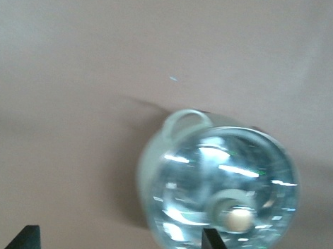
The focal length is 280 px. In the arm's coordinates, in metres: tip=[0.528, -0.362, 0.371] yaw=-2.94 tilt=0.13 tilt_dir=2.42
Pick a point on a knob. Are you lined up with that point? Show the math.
Knob: at (237, 218)
Going straight down, the gripper lands at: (118, 134)
Gap right in the picture ≈ 0.161 m
Gap up in the picture ≈ -0.090 m
Picture right, in the arm's axes = (cos(yaw), sin(yaw)) = (cos(-2.94), sin(-2.94)) = (-0.980, -0.200)
Picture up, in the arm's axes = (-sin(yaw), cos(yaw)) = (0.200, -0.980)
Move = gap right × picture right + gap up × picture up = 0.161 × (-0.980, -0.200) + (-0.090) × (0.200, -0.980) = (-0.176, 0.056) m
Target = tip + move = (0.528, -0.362) + (-0.176, 0.056) = (0.352, -0.306) m
Length of the move = √((-0.176)² + 0.056²) = 0.185 m
Lined up (within 0.02 m)? 0.185 ≥ 0.02, so no
